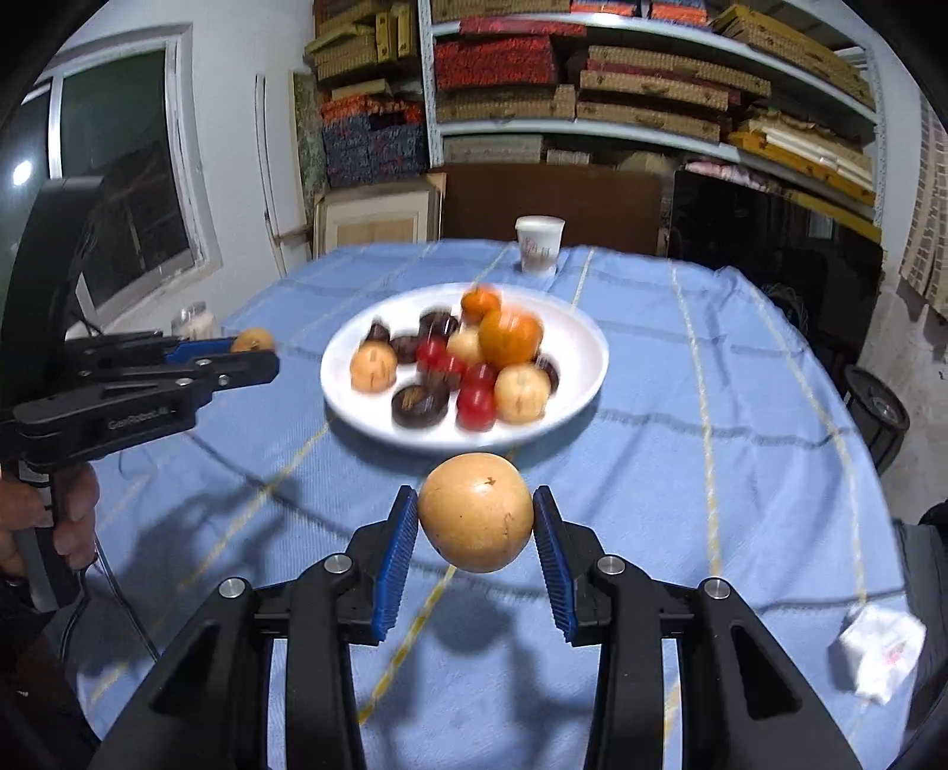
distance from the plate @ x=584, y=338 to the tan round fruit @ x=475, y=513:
0.263 m
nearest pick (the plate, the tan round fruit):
the tan round fruit
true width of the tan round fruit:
0.037 m
